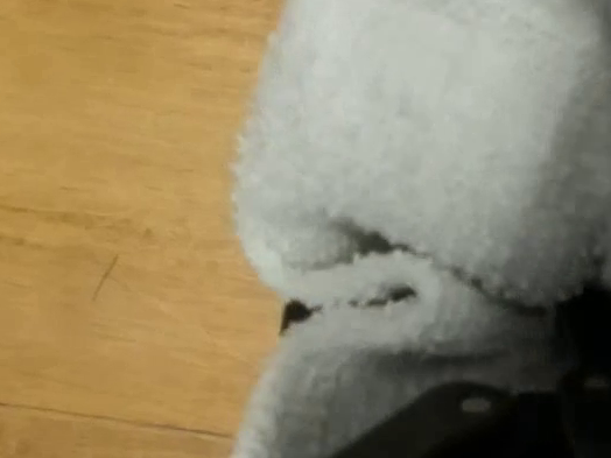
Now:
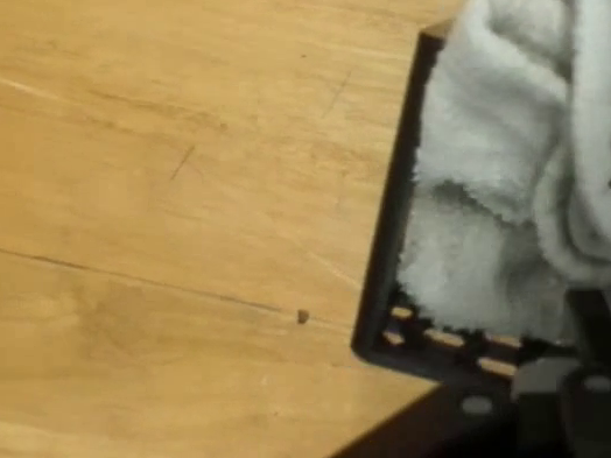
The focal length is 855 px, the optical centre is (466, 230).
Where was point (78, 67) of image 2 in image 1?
out of view
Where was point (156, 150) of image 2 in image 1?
[75, 266]
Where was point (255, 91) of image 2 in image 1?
[182, 191]
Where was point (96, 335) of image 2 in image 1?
out of view
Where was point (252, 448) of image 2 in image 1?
out of view
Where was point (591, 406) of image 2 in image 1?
on the gripper
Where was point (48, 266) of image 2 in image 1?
out of view
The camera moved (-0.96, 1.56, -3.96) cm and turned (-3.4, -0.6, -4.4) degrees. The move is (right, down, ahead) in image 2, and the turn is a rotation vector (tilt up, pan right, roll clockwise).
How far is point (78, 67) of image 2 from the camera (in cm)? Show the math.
Same point in image 1: out of view, so can't triangulate
Depth by eye ≈ 32.2 cm
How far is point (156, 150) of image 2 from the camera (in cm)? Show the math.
Same point in image 1: (75, 266)
Lens distortion: small
Without the rotation = (75, 266) rotated by (3.4, 0.6, 4.4) degrees = (86, 186)
Disparity in x = 86 − 156 = -70 px
Pixels from centre = 86 − 466 = -380 px
Depth = (focal length × move right − pixels from centre × move ahead) / disparity = (855 × (-0.96) − (-380) × (-3.96)) / (-70) = (-820.8 − 1504.8) / (-70) = -2325.6 / (-70) = 33.2 cm
